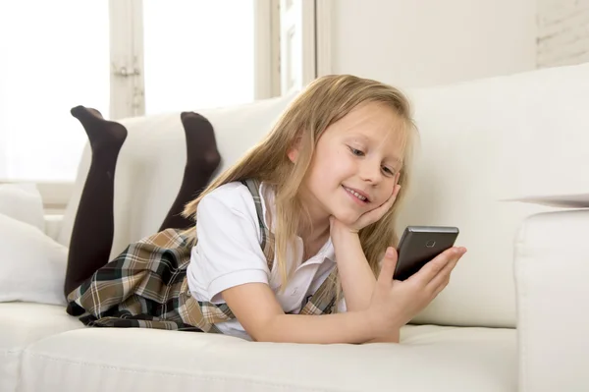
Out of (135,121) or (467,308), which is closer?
(467,308)

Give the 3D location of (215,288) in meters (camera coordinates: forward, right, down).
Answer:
(1.29, -0.14, 0.16)

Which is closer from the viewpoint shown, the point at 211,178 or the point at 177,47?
the point at 211,178

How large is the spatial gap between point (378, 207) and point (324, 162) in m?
0.13

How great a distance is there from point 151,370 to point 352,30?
289 centimetres

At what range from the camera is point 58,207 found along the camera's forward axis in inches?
141

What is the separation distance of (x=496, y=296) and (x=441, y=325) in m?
0.15

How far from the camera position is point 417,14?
3.70 metres

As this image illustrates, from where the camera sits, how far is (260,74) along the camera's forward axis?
13.9 feet

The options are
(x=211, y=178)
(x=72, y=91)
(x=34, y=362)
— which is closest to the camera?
(x=34, y=362)

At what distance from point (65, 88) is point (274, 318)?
2.76 m

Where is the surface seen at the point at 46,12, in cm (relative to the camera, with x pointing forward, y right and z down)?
(359, -120, -89)

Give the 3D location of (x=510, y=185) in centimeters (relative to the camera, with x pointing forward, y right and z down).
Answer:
(141, 41, -2)

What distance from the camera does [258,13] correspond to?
13.9ft

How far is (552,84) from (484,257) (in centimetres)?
36

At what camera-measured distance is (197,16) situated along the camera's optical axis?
400 centimetres

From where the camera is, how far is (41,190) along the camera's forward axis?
3.53 m

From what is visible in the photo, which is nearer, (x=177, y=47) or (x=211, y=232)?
(x=211, y=232)

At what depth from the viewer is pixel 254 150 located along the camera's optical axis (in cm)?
148

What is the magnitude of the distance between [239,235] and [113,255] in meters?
0.90

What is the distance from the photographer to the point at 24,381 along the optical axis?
48.9 inches

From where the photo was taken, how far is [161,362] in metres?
1.06

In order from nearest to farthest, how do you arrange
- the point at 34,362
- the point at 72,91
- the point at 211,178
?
the point at 34,362 → the point at 211,178 → the point at 72,91
